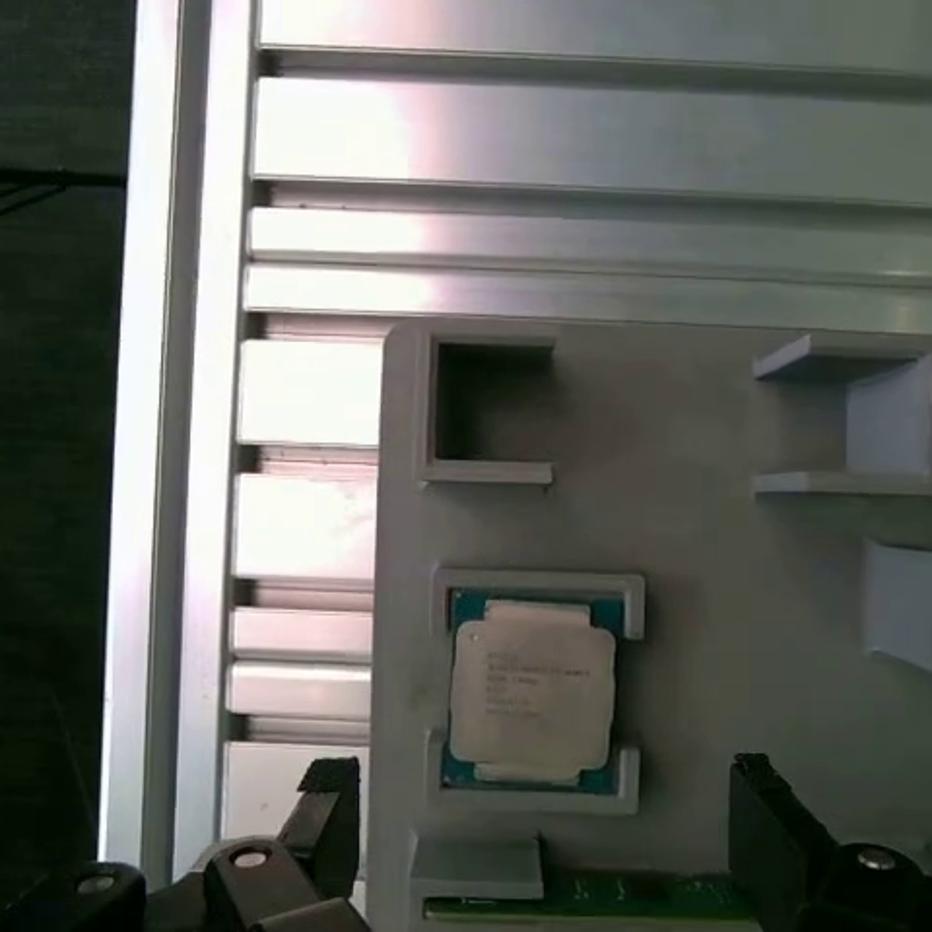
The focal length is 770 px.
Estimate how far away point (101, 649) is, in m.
1.071
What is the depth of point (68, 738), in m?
1.066
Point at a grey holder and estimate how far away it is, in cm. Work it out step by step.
Pixel: (886, 383)
Edges: (845, 491), (848, 336)
Size in the image = √((848 - 845)² + (491 - 336)²) = 155 px
Actual size ≈ 3.7 cm
Depth = focal length · actual size / size in the image = 770 · 3.7 / 155 = 18.4 cm
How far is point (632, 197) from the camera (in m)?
0.231
